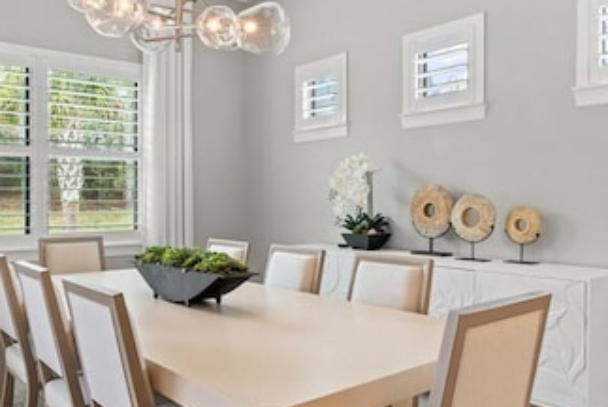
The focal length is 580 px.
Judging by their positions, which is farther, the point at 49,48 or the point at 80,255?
the point at 49,48

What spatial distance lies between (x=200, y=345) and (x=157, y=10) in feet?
5.06

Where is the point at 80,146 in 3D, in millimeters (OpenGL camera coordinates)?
(-1729, 440, -4377)

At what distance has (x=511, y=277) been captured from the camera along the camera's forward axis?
2856 mm

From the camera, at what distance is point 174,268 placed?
7.68ft

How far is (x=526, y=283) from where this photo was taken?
9.20 feet

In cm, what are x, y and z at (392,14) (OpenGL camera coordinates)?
(60, 130, -403)

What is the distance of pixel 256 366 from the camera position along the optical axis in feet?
4.96

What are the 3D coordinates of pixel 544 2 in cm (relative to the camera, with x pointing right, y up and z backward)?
(129, 108, -320)

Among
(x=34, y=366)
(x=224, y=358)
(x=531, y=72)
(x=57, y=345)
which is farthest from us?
(x=531, y=72)

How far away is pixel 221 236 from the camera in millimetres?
5180

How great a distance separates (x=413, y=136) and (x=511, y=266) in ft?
3.95

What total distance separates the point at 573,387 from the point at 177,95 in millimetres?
3566

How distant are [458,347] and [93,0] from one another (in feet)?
6.51

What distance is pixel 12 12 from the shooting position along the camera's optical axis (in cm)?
403

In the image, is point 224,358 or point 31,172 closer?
point 224,358

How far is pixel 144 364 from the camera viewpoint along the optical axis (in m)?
1.54

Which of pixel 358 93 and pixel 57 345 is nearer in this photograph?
pixel 57 345

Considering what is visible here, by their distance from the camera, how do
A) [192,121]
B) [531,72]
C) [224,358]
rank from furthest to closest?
1. [192,121]
2. [531,72]
3. [224,358]

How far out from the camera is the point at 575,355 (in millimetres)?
2644

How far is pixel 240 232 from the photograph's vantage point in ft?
17.4

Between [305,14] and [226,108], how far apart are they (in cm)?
110

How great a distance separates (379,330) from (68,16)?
3.61 meters
